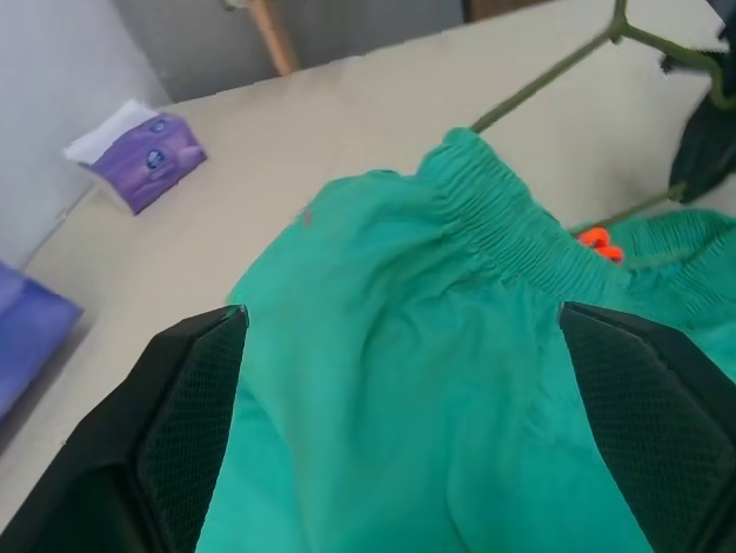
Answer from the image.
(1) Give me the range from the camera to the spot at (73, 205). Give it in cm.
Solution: 64.7
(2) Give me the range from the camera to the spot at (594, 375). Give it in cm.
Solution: 9.1
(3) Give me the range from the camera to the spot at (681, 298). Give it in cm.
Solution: 24.2
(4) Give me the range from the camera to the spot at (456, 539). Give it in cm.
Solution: 19.3
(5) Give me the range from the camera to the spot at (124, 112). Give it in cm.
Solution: 67.0
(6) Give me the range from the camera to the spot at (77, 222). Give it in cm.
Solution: 60.4
